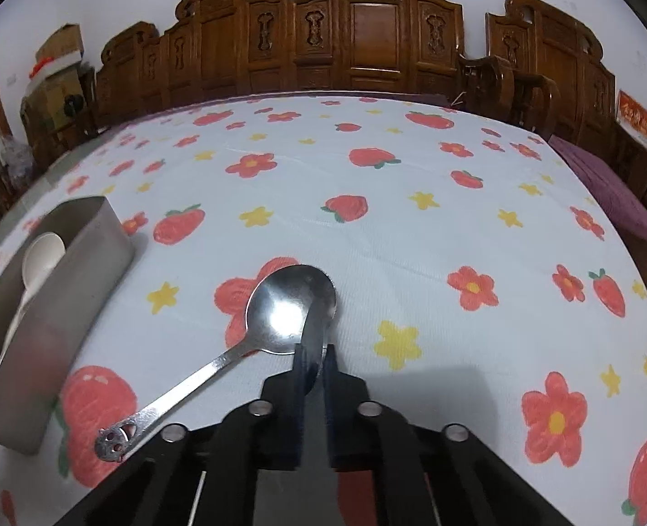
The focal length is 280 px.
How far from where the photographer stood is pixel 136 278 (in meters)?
0.177

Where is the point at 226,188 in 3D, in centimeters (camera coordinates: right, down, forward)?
(-9.1, -7.3, 25.0)

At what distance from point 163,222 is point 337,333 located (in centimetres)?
18.7

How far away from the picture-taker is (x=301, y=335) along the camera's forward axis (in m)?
0.135

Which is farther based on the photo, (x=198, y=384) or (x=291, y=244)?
(x=291, y=244)

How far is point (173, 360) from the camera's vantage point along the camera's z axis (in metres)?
0.132

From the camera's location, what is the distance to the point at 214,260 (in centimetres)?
18.4

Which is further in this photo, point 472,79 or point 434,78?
point 434,78

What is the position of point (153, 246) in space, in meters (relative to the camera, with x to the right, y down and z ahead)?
(-0.139, -0.016, 0.200)

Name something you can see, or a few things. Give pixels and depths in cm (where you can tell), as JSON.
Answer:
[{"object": "large spoon", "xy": [289, 308], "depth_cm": 14.2}, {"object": "small spoon", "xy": [316, 324], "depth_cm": 12.8}, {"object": "tray", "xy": [56, 306]}, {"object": "white cloth", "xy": [361, 197], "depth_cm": 22.5}]

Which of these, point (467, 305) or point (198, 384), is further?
point (467, 305)

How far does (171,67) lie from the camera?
104.0 centimetres

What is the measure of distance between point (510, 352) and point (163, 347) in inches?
7.81

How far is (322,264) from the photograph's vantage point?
0.577 feet

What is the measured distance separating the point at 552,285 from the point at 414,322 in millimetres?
121

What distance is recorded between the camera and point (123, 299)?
0.537 feet

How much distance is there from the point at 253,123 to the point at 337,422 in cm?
42.3

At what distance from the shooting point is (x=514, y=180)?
25.2cm
